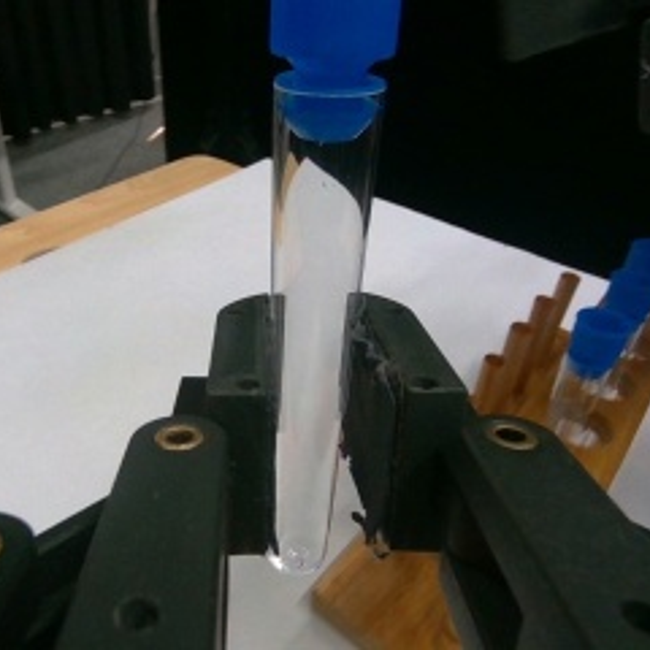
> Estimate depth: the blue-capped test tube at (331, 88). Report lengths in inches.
That's 2.5 in.
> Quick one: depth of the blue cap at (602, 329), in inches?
Estimated at 7.1 in.
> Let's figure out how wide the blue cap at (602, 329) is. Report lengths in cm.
Maybe 1.5 cm.
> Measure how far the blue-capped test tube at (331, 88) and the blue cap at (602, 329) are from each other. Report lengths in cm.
Around 15.6 cm.
